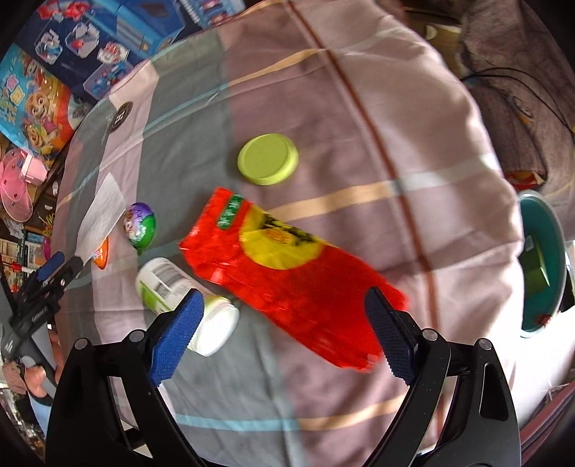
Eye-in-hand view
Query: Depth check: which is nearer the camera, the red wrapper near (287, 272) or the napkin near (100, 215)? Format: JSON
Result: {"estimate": "red wrapper"}
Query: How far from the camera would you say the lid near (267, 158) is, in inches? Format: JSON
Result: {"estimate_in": 8.1}
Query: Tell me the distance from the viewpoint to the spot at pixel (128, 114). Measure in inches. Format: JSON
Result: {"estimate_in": 12.5}
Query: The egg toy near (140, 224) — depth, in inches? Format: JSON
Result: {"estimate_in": 8.5}
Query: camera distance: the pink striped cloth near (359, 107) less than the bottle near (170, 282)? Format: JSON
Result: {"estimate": false}
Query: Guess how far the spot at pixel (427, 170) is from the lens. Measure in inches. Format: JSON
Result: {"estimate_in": 6.8}
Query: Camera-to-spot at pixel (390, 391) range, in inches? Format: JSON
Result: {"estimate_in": 5.7}
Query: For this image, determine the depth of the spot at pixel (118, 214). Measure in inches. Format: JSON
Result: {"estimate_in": 9.6}
